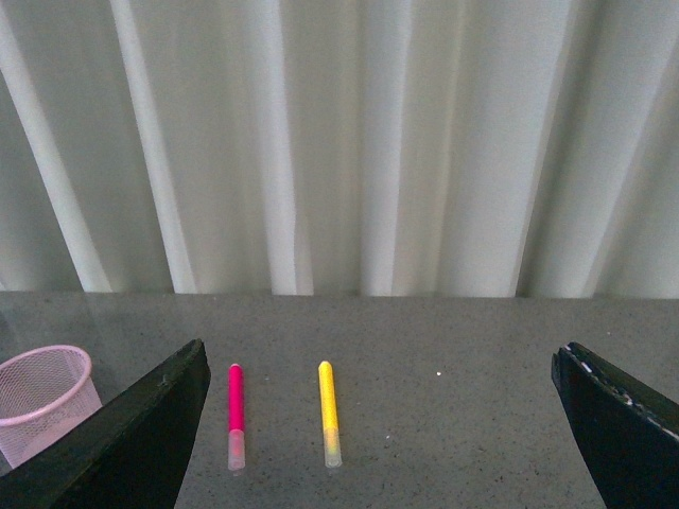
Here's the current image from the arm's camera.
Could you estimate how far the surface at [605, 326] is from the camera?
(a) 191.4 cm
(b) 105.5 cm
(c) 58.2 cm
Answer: c
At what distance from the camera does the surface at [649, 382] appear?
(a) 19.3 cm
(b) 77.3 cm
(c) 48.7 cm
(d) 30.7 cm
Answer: c
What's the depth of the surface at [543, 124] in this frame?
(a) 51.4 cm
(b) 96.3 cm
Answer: a
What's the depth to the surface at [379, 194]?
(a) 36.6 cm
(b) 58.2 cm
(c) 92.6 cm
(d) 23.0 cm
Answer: b
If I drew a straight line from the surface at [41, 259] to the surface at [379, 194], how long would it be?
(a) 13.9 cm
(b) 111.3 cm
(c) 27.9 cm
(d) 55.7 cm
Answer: d
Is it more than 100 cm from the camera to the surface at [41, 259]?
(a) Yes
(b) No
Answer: b
